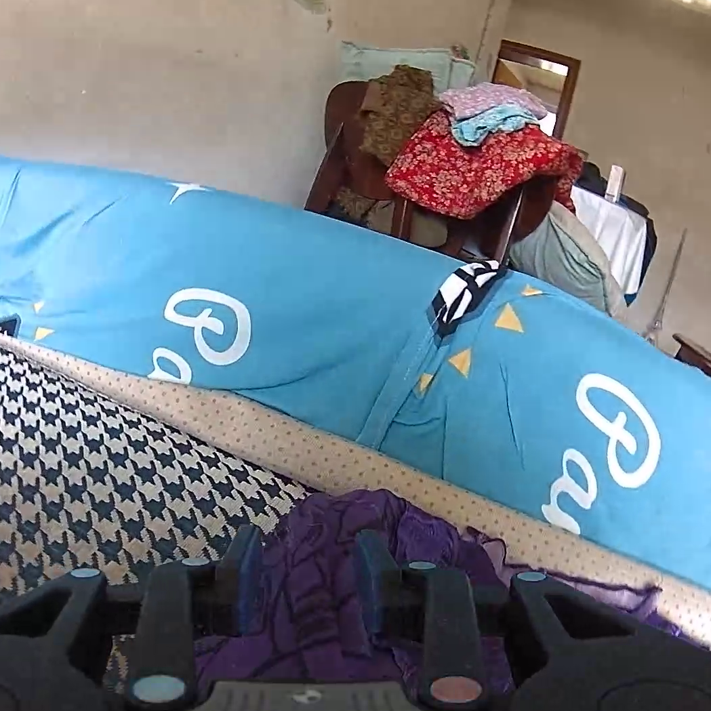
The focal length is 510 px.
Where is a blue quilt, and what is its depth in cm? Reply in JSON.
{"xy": [541, 408], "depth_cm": 32.2}
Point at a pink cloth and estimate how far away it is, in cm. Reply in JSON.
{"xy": [466, 102], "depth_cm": 100.0}
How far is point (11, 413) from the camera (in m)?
0.346
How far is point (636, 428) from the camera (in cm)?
30.3
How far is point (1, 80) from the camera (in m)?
0.582
